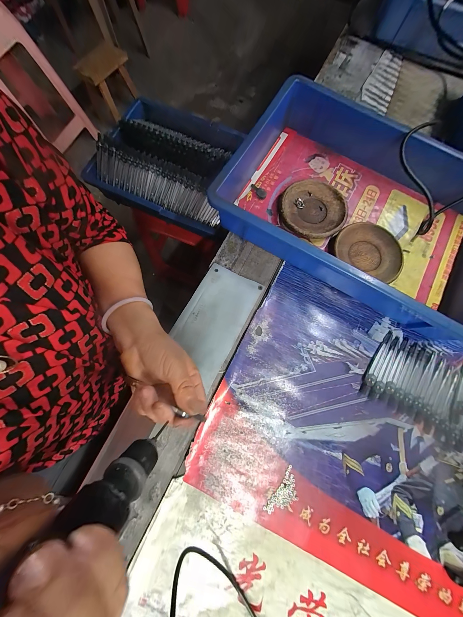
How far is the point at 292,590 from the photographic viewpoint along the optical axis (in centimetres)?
25.9

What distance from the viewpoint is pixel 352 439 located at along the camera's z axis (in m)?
0.30

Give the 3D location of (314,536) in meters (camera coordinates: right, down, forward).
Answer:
(0.109, 0.301, 0.273)

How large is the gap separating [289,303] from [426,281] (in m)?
0.24

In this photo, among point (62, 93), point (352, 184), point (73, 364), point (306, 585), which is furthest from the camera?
point (62, 93)

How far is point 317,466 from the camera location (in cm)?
29.2

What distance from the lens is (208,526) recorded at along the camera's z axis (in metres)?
0.27

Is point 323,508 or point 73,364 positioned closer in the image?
point 73,364

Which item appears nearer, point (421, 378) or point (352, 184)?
point (421, 378)

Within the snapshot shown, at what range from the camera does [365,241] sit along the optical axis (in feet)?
1.17

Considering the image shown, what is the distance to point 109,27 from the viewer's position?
1016 millimetres

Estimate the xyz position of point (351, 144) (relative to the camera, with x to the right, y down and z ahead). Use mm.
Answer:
(222, -304, 384)

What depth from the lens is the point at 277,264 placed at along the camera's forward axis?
0.36m

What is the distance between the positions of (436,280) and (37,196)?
554 mm

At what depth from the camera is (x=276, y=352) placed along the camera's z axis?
0.33 metres

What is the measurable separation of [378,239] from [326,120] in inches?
9.08

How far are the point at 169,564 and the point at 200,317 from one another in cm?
31.5

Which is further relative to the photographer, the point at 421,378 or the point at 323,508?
the point at 421,378

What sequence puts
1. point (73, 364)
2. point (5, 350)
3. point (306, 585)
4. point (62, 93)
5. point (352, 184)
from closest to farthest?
point (5, 350) → point (73, 364) → point (306, 585) → point (352, 184) → point (62, 93)

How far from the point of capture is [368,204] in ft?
1.25

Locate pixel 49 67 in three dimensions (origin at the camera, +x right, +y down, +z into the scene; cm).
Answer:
(-74.4, -98.6, 84.6)

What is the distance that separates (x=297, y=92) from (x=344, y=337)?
41.4 cm

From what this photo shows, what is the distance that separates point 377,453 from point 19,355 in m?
0.44
